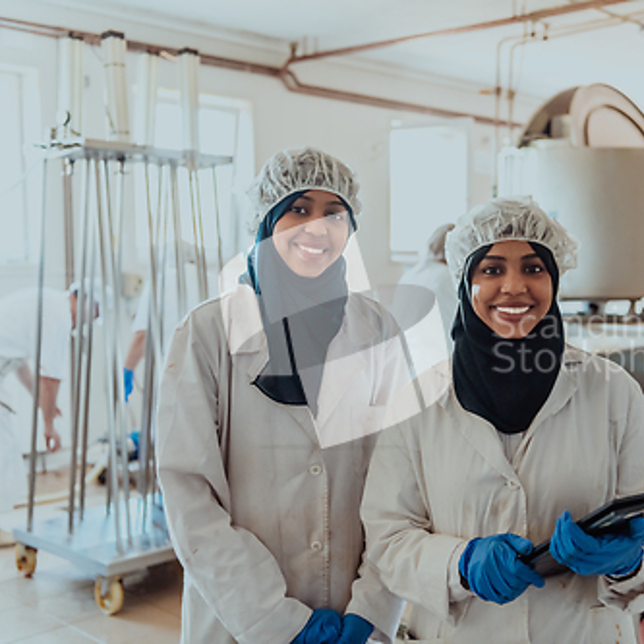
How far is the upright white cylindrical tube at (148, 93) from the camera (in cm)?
226.6
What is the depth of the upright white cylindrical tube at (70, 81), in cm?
215.8
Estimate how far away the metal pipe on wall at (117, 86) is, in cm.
220.9
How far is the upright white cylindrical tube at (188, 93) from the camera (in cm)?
221.1
